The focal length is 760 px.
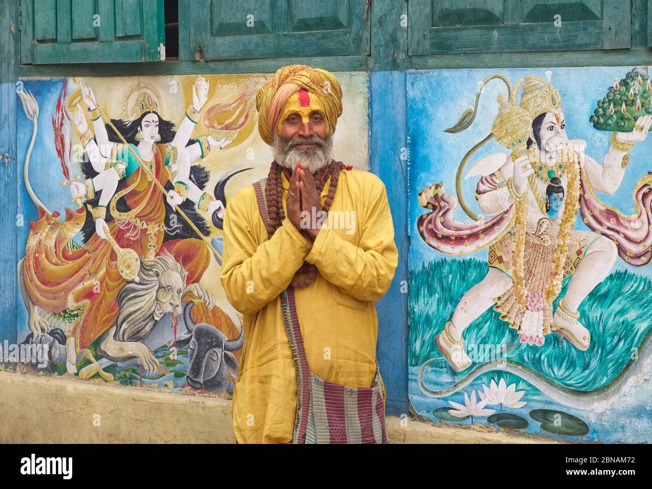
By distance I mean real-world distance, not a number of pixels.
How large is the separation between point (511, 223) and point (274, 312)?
1.59 m

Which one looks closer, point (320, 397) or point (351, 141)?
point (320, 397)

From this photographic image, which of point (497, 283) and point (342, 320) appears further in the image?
point (497, 283)

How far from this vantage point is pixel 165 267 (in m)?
5.02

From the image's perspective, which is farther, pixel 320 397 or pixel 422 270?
pixel 422 270

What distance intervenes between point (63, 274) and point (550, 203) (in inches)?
131

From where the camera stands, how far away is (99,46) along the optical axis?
16.7 feet

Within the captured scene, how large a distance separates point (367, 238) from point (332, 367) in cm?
59

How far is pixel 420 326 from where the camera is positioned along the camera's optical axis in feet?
14.5

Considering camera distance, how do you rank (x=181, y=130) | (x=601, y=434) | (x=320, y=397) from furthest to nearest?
(x=181, y=130) → (x=601, y=434) → (x=320, y=397)

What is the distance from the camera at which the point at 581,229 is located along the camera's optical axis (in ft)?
13.4

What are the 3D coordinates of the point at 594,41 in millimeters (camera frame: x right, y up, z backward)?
(1434, 1084, -4044)

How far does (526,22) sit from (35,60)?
3.38 meters

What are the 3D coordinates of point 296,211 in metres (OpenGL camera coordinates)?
(-0.12, 0.14, -3.19)

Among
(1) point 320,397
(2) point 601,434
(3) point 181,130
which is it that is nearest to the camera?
(1) point 320,397

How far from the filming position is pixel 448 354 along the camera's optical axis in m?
4.36

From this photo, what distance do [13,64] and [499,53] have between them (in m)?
3.46

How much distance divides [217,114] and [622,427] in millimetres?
3020

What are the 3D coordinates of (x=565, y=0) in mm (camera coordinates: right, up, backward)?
(1291, 1316, -4087)

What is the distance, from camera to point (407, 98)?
173 inches

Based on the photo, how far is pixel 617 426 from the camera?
13.2 feet

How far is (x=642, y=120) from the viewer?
13.0 ft

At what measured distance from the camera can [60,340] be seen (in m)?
5.35
